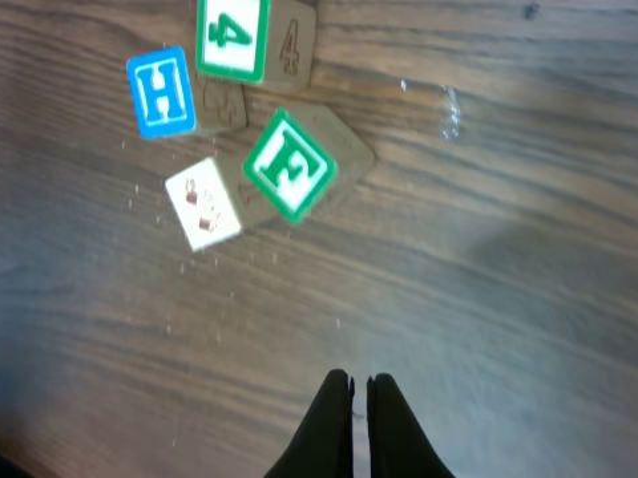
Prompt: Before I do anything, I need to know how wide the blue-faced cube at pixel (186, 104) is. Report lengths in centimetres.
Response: 4 centimeters.

